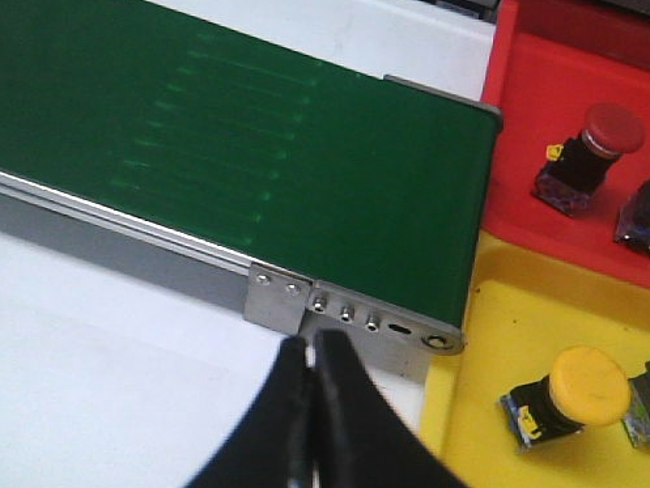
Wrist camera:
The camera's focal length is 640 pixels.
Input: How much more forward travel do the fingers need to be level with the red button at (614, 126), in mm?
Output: roughly 286 mm
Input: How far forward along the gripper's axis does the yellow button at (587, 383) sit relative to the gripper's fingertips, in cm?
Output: roughly 15.4 cm
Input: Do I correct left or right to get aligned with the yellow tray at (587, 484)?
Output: right
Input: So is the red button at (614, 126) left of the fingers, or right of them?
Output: right
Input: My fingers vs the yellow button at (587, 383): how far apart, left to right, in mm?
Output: 124 mm right
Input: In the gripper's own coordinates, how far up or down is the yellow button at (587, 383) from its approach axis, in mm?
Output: 109 mm down
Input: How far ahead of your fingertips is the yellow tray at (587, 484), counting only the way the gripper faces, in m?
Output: roughly 0.178 m
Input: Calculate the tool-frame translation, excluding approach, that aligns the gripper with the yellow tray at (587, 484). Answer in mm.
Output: 145 mm right; 190 mm down
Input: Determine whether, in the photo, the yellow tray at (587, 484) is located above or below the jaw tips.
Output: below
